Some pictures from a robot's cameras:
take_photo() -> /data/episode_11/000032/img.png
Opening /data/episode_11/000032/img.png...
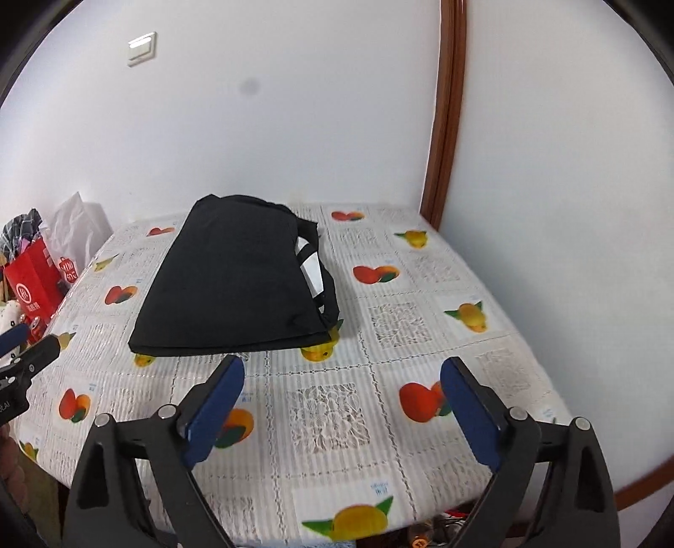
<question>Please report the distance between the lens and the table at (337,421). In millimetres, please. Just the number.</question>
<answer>246</answer>
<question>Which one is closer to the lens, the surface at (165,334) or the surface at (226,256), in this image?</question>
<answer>surface at (165,334)</answer>
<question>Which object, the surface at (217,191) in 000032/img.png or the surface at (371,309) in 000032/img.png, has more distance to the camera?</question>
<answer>surface at (217,191) in 000032/img.png</answer>
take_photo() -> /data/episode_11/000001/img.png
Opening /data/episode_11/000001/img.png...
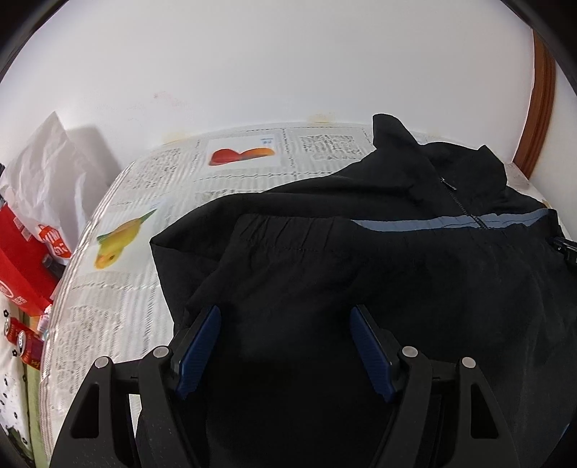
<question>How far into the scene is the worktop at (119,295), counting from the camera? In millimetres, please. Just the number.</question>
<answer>133</answer>
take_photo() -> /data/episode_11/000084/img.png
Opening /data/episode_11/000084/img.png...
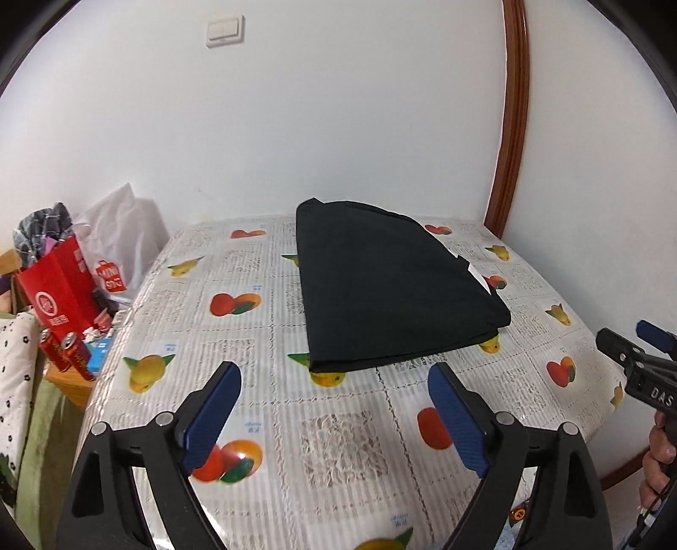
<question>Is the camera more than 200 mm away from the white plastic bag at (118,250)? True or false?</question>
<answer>True</answer>
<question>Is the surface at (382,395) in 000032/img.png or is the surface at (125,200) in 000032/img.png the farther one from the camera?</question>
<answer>surface at (125,200) in 000032/img.png</answer>
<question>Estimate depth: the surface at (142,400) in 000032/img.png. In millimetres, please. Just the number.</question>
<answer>226</answer>
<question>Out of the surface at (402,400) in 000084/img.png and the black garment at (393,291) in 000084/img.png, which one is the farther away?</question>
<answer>black garment at (393,291) in 000084/img.png</answer>
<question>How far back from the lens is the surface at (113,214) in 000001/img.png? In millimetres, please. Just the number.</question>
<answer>194</answer>
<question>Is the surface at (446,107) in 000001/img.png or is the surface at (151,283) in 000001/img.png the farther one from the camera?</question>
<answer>surface at (446,107) in 000001/img.png</answer>
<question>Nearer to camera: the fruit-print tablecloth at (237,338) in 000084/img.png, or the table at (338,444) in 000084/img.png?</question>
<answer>table</answer>
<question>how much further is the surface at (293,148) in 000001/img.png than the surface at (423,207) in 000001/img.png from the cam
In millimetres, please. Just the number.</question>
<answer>102</answer>
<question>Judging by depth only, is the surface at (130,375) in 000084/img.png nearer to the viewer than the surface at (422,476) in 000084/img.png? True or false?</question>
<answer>False</answer>
